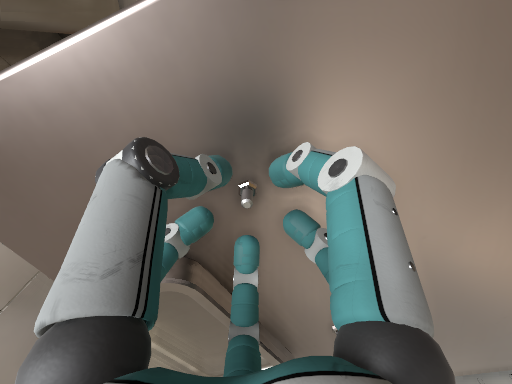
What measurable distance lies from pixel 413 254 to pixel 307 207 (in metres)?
0.117

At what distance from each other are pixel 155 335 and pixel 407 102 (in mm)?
348

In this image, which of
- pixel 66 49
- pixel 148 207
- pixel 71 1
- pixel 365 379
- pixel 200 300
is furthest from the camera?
pixel 71 1

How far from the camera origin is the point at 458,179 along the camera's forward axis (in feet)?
0.529

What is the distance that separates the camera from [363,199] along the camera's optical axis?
58 mm

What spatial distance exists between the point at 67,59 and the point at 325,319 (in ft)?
1.057

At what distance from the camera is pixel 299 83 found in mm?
126

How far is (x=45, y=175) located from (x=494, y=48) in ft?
0.934

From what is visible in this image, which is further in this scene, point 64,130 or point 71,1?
point 71,1

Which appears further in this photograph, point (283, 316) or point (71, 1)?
point (71, 1)

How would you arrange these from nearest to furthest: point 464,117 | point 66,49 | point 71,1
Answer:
point 66,49, point 464,117, point 71,1

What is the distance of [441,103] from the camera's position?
0.133 m

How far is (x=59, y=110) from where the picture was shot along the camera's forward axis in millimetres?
133

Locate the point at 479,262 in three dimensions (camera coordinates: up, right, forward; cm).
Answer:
(-6.7, 21.1, 21.1)

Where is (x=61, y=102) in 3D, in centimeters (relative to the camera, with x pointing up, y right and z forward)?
(5.3, -11.4, 13.1)

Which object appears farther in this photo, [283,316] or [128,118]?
[283,316]

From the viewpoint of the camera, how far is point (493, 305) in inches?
9.85

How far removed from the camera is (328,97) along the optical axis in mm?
130

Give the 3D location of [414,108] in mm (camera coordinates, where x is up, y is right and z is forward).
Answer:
(50, 96, 134)

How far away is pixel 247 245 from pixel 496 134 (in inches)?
6.95

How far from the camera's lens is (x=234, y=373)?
10.6cm

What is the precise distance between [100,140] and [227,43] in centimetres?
10.0

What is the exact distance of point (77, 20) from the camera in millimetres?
622
